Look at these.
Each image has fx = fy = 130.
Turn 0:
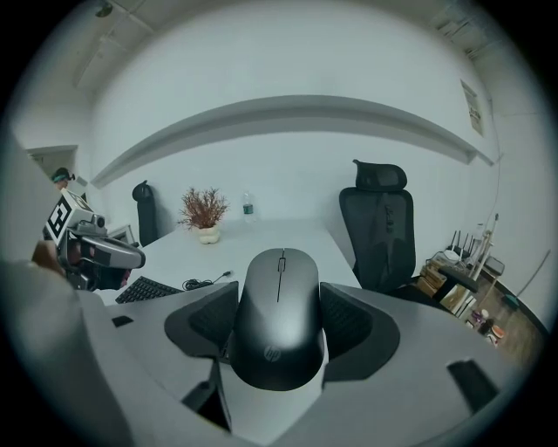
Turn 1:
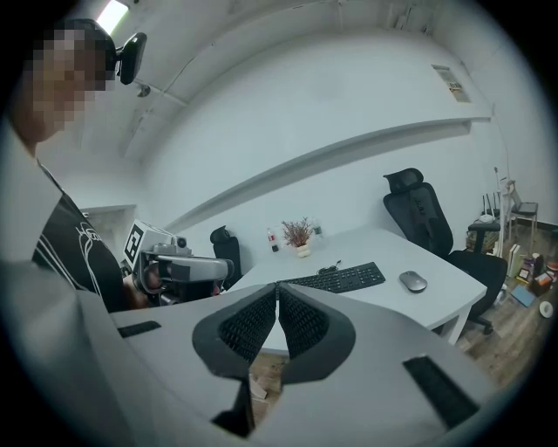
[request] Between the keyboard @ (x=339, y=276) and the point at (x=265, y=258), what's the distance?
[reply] Roughly 77.3 cm.
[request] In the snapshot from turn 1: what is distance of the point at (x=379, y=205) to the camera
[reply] Roughly 97.3 cm.
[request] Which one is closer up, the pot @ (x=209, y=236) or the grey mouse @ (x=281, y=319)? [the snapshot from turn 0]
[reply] The grey mouse.
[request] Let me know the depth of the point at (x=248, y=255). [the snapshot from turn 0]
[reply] Roughly 48.3 cm.
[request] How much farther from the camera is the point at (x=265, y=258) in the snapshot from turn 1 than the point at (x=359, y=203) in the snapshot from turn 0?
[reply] 59.9 cm.
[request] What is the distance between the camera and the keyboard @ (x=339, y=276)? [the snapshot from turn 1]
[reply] Roughly 46.4 cm.
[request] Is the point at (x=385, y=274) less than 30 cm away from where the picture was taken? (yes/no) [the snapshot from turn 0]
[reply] No.
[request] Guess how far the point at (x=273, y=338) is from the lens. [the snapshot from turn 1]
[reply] Roughly 30.0 cm.
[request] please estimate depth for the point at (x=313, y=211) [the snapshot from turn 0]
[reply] Roughly 85.5 cm.
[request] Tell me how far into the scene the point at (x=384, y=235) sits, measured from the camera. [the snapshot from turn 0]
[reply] Roughly 52.7 cm.
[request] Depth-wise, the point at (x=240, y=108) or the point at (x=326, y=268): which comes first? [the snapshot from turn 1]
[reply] The point at (x=326, y=268).
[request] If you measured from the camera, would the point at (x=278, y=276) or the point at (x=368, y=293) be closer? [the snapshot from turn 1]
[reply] The point at (x=368, y=293).
